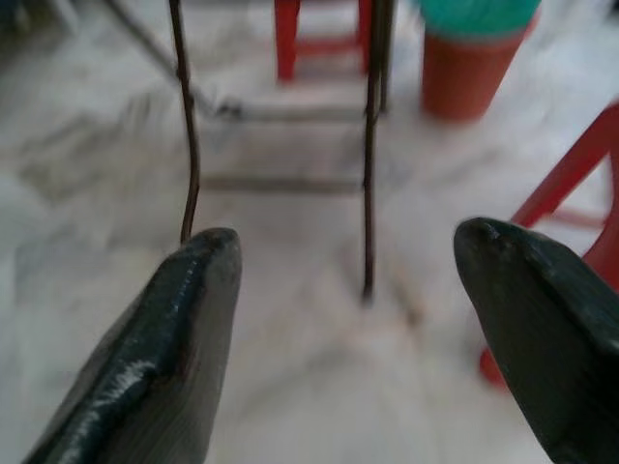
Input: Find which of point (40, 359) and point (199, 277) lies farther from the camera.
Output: It's point (40, 359).
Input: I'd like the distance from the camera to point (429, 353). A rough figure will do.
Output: I'd estimate 79cm.
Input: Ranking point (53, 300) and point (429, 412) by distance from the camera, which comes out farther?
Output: I think point (53, 300).
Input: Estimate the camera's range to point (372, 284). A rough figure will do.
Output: Depth: 85cm.
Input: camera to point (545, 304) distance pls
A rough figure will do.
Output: Close to 7cm.
